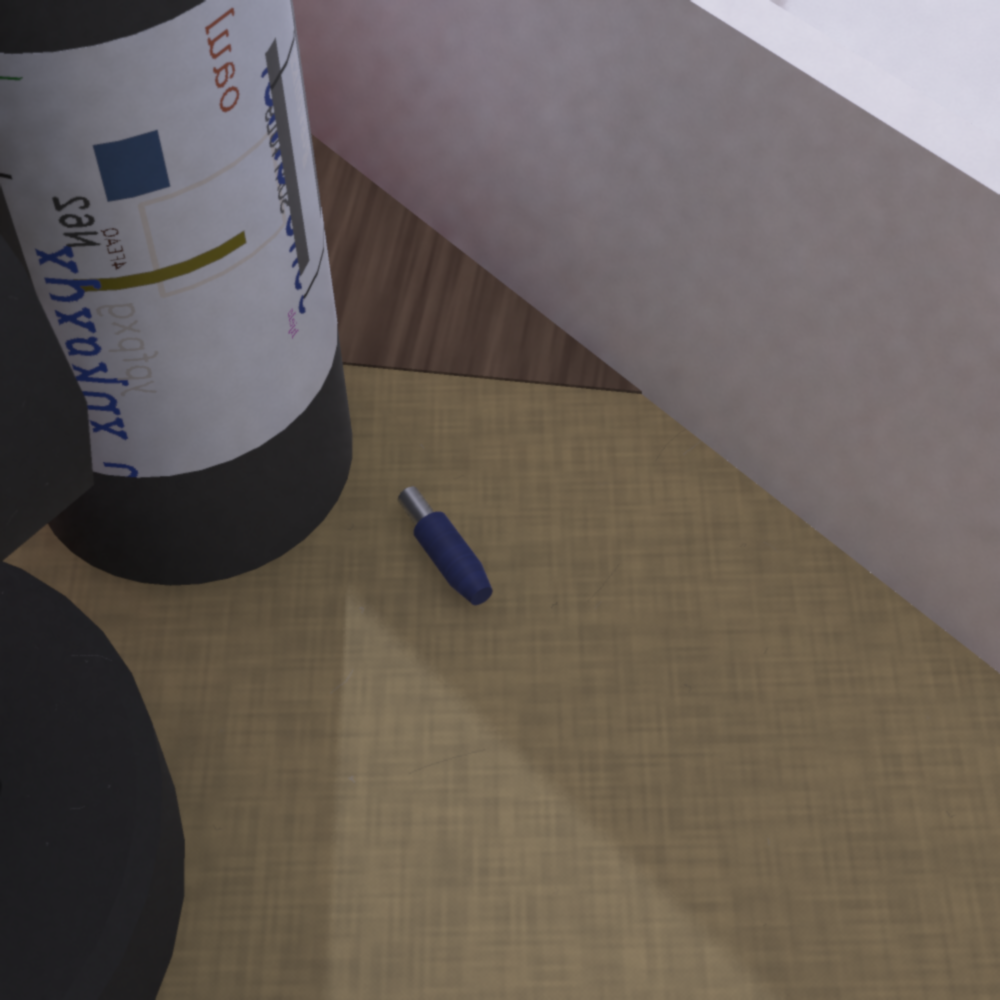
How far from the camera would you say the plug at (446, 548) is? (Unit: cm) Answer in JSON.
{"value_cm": 40.4}
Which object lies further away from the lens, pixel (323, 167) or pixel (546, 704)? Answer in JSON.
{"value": "pixel (323, 167)"}
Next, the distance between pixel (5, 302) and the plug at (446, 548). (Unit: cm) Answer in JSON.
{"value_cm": 17.9}
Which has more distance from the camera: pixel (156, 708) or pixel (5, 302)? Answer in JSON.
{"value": "pixel (156, 708)"}
